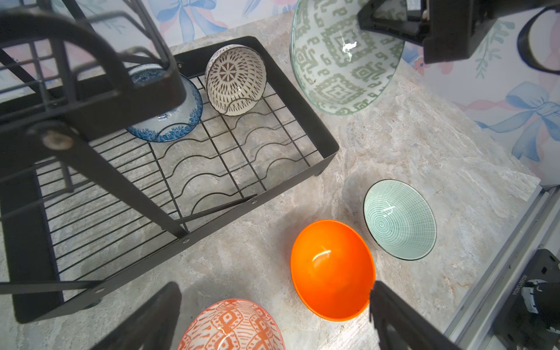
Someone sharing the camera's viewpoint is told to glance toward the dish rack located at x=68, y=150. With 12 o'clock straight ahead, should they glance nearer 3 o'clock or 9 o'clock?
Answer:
9 o'clock
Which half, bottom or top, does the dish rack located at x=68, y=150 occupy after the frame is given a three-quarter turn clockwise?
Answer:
Bottom
